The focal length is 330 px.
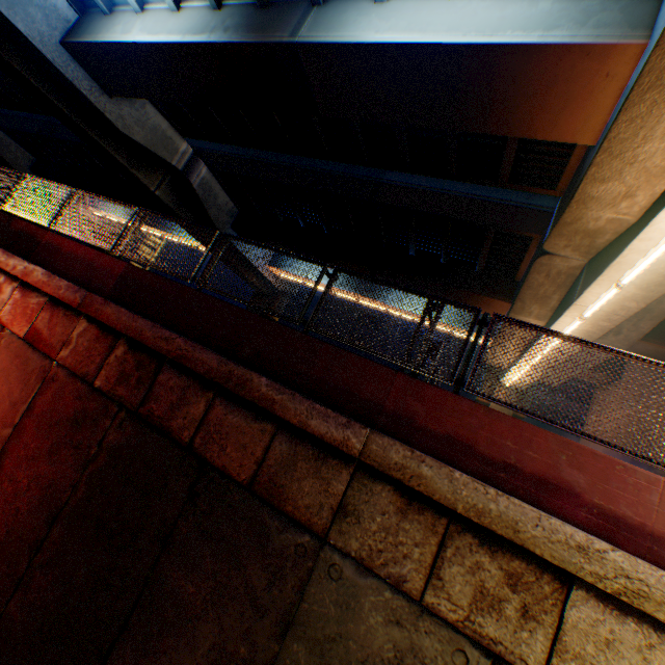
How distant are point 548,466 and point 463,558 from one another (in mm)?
1420

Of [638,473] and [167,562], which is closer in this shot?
[638,473]

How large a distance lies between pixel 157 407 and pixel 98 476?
142cm

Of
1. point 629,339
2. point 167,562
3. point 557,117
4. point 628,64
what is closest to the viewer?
point 167,562

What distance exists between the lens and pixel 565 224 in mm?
9055

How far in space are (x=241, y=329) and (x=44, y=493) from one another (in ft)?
13.9

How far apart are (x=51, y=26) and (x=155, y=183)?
709 cm

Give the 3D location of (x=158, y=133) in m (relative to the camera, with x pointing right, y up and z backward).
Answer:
(-8.53, 9.75, -16.30)

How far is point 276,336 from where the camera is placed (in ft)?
17.7

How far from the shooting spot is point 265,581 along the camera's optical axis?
4.14 metres

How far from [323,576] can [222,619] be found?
4.72ft

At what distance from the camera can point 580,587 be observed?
329cm

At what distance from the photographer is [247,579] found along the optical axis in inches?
166

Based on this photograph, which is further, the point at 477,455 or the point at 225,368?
the point at 225,368

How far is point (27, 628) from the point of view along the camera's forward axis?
4.84m

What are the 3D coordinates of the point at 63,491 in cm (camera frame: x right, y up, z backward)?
(-438, -260, -542)

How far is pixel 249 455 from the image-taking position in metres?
4.68

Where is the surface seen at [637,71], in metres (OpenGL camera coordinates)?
(5.03, 4.31, -5.48)

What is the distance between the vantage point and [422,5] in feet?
24.1

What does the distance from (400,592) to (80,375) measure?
623 cm

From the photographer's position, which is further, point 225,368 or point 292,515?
point 225,368

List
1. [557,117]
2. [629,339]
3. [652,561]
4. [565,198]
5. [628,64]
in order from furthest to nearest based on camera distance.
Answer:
[629,339] → [565,198] → [557,117] → [628,64] → [652,561]

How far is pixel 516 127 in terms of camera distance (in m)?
7.78
